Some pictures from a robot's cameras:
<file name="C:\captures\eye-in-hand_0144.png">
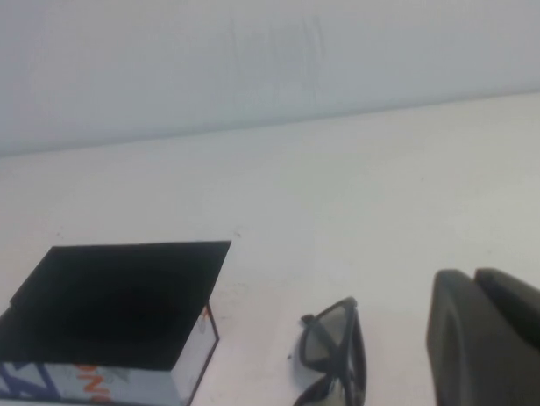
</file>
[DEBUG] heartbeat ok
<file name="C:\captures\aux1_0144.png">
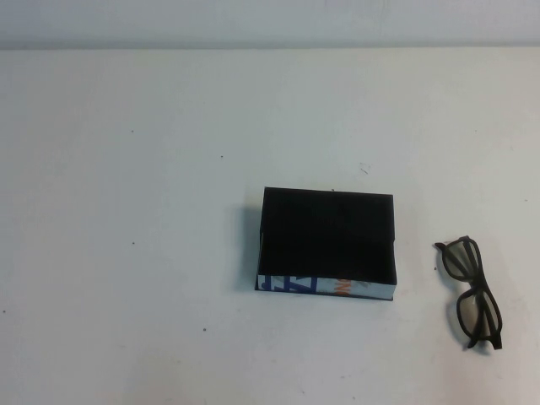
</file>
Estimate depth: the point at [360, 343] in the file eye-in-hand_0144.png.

About 34.4 cm.

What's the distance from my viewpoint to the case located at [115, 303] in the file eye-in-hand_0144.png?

About 38.5 cm.

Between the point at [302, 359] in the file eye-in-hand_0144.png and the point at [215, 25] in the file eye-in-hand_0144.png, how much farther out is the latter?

About 35.7 cm.

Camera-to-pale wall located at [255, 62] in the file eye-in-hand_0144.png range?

About 73.0 cm.

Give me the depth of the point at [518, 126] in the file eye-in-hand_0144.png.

About 63.0 cm.

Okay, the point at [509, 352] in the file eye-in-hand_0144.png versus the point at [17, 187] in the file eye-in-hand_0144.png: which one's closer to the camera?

The point at [509, 352] in the file eye-in-hand_0144.png.

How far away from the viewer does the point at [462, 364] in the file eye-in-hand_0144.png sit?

About 8.4 cm.

